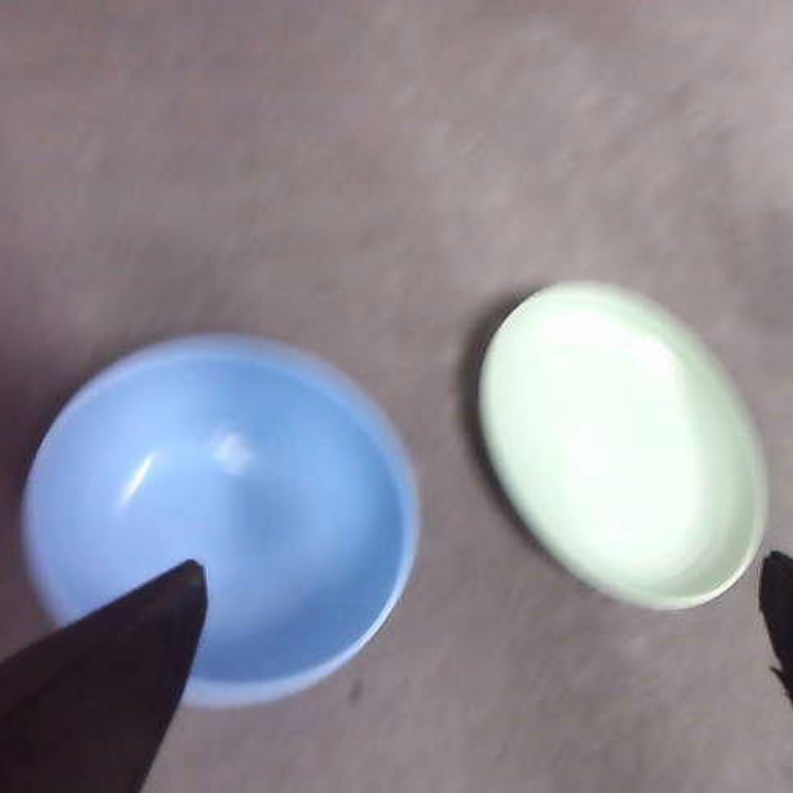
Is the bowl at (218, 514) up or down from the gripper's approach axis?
down
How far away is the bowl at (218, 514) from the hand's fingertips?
0.239 metres
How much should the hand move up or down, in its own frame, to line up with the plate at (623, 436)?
0.112 metres down
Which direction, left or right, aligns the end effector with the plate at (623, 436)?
right
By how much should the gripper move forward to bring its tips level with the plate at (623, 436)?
0.316 metres
